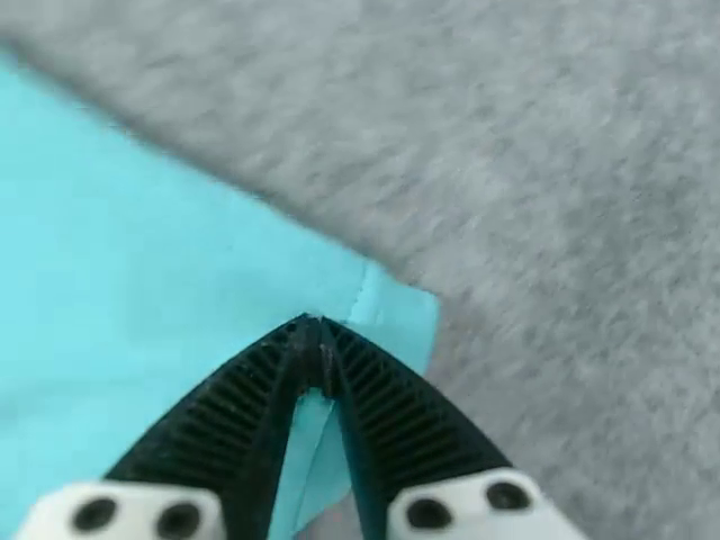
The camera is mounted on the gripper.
By my estimate, pixel [73, 170] is 12.4 cm from the camera.
Comparing pixel [645, 347] and pixel [72, 210], the more distant object is pixel [645, 347].
Measured point to point, pixel [72, 210] and pixel [125, 189] are 1.3 cm apart.
The camera's distance to pixel [125, 189] comes out to 12.7 cm.
The distance from pixel [645, 347] to pixel [28, 237] is 17.9 cm.
Pixel [408, 43] has a depth from the camera of 13.3 cm.
In this image, the depth of pixel [168, 287] is roughly 13.3 cm.
